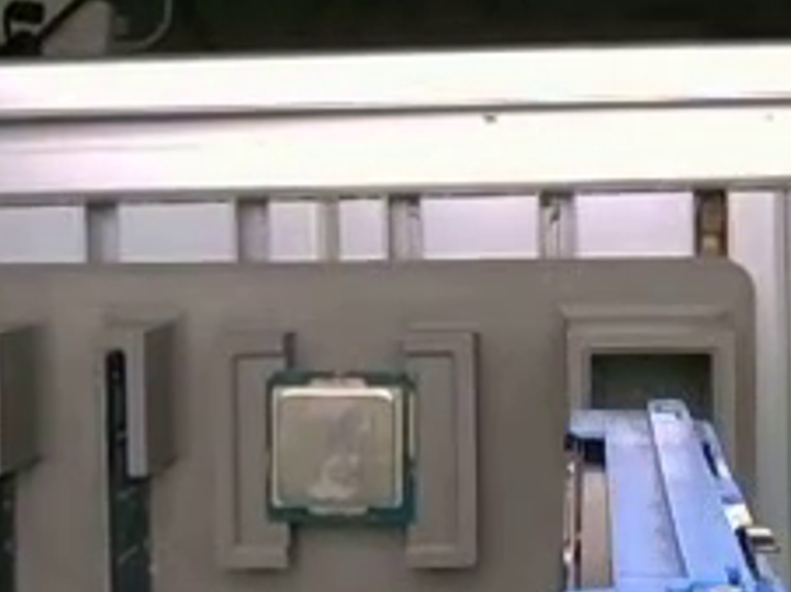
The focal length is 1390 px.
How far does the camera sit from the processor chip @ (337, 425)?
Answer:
0.341m
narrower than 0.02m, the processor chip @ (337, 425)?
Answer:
no
